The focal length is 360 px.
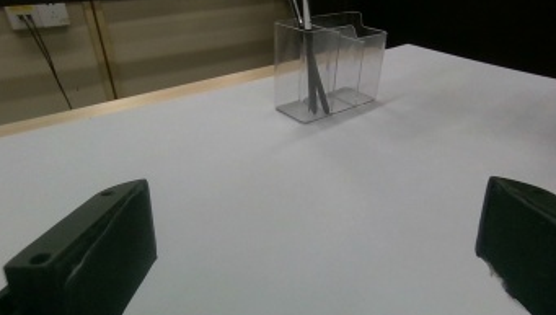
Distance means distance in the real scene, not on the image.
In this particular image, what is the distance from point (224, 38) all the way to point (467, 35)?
1065mm

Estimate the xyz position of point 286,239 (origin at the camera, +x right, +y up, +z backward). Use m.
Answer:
(0.006, -0.057, -0.244)

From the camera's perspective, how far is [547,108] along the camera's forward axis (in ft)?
1.460

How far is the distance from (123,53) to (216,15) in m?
0.458

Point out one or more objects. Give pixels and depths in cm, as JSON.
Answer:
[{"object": "holder", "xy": [338, 67], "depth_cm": 39.2}]

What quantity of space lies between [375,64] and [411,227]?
23.8 cm

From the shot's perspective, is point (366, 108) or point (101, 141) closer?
point (101, 141)

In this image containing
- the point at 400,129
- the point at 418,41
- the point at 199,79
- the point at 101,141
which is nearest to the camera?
the point at 101,141

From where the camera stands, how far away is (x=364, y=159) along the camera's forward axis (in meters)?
0.336

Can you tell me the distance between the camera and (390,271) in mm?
220

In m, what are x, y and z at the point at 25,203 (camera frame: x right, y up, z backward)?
(-0.199, -0.036, -0.276)

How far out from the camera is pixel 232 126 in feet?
1.296

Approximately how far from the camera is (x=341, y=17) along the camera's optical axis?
0.441 meters

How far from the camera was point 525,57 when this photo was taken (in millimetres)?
963

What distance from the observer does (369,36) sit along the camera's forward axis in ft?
1.315

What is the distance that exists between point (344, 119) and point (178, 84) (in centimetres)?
138.8

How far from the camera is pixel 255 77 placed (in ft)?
1.966

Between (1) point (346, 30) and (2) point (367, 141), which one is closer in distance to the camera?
(2) point (367, 141)
